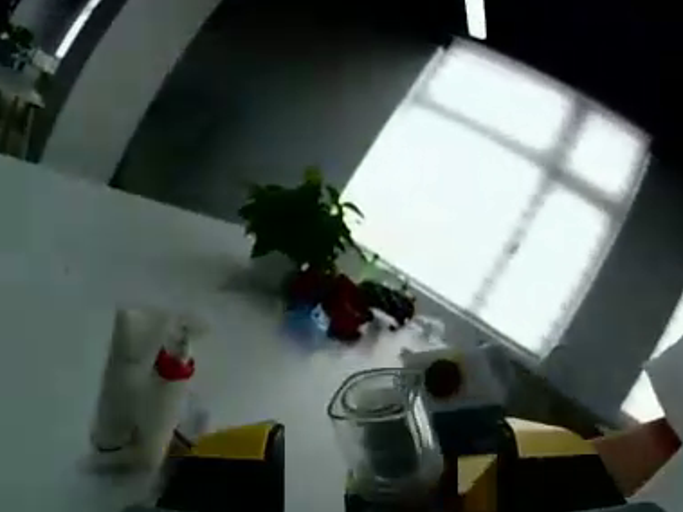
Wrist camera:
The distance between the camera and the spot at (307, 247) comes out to one hundred three centimetres.
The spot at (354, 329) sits one hundred ten centimetres from the camera.
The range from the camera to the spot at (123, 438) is twenty-eight centimetres.
